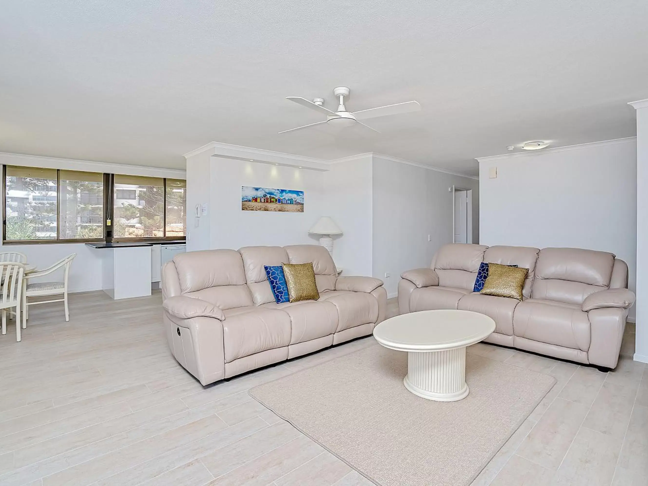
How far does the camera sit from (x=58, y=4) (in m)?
1.84

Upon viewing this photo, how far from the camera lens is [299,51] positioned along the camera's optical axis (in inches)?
92.8

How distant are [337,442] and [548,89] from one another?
3.19 metres

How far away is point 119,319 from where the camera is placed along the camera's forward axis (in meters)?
4.64

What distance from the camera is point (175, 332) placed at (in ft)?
9.77

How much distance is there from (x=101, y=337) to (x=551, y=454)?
417cm

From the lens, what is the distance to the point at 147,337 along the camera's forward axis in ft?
12.8

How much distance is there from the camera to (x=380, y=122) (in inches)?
156

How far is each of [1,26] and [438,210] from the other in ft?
22.0

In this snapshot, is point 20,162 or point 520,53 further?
point 20,162

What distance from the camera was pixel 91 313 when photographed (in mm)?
4894

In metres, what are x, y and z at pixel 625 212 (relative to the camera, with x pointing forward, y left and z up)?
(4.76, -3.90, 0.40)

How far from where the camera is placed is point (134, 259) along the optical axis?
6.09 m

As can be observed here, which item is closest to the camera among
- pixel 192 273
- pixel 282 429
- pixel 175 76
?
pixel 282 429

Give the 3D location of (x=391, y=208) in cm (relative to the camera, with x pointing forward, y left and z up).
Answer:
(617, -115, 58)

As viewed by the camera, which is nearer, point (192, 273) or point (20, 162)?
point (192, 273)

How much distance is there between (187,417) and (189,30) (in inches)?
94.4

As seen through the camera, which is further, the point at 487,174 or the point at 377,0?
the point at 487,174

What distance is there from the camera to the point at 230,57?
8.01 feet

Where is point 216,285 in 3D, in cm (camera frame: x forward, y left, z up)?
(343, 104, -41)

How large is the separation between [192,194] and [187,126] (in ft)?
5.55

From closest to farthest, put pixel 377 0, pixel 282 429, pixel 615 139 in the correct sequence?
pixel 377 0
pixel 282 429
pixel 615 139

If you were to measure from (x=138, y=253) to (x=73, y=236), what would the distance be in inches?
56.3
